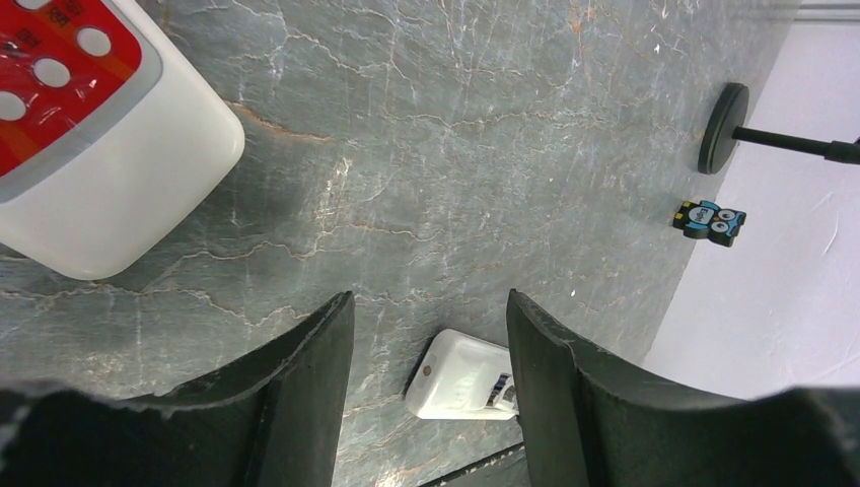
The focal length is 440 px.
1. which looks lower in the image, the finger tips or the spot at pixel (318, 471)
the spot at pixel (318, 471)
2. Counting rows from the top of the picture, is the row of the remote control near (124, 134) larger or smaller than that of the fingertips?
smaller
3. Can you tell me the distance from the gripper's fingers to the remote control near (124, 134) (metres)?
about 0.096m
